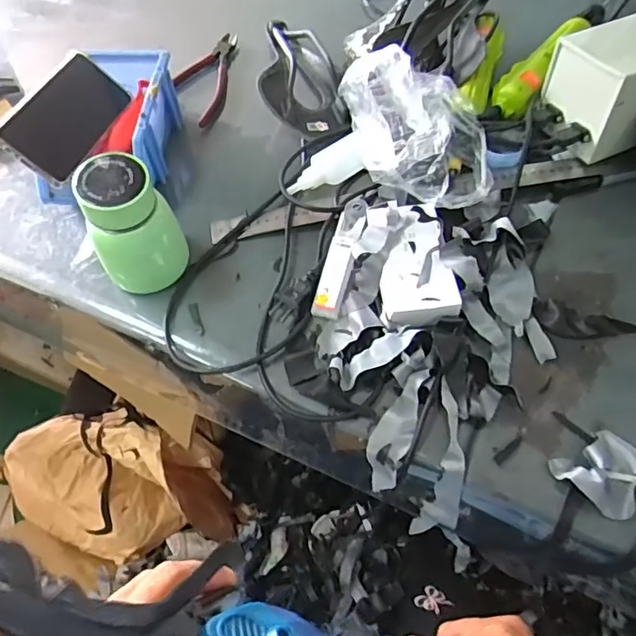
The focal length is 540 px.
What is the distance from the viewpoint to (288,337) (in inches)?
19.51

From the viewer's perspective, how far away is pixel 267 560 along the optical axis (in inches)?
38.42

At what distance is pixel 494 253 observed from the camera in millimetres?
530

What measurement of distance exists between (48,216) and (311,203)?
289mm

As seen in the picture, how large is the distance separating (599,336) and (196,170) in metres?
0.501

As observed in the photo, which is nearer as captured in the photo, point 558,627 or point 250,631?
point 250,631

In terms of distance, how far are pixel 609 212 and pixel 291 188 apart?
354 millimetres

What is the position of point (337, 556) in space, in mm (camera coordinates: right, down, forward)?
(22, 281, 630)

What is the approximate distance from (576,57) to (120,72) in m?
0.491

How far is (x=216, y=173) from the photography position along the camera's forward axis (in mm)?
705

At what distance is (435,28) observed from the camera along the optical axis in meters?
0.664

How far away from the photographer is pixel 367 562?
0.593 m

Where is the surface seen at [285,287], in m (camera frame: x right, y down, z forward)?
(-0.031, -0.028, 0.514)

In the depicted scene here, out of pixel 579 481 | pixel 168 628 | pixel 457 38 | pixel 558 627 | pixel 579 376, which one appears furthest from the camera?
pixel 558 627

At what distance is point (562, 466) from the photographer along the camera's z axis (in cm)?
43.8

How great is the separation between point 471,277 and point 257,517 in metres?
0.738

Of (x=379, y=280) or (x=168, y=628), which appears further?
(x=379, y=280)

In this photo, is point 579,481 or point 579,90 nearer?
point 579,481

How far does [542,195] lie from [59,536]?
1.141m

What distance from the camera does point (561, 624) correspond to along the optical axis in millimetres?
967

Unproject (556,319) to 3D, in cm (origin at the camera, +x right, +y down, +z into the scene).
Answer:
(21.5, 0.2, 50.0)

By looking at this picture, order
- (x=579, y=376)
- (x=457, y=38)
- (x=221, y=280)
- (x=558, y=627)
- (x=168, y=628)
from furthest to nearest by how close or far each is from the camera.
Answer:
(x=558, y=627) → (x=457, y=38) → (x=221, y=280) → (x=579, y=376) → (x=168, y=628)

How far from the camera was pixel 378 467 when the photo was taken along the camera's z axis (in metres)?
0.442
